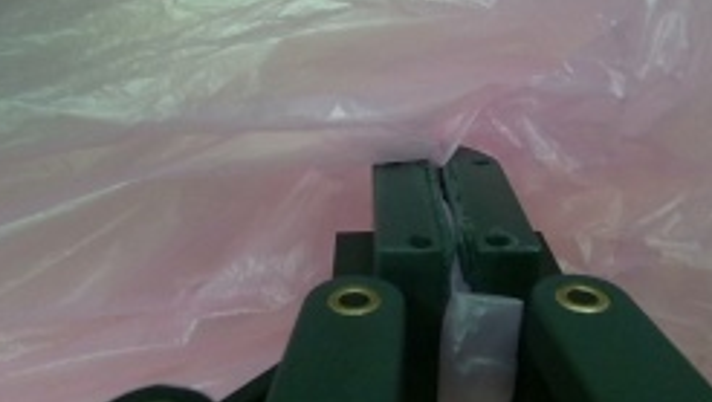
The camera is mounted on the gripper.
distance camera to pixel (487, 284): 80 mm
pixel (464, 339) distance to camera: 76 mm
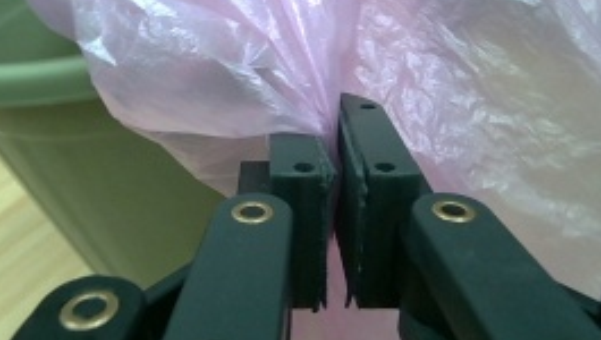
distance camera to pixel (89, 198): 187 mm
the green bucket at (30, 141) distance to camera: 164 mm
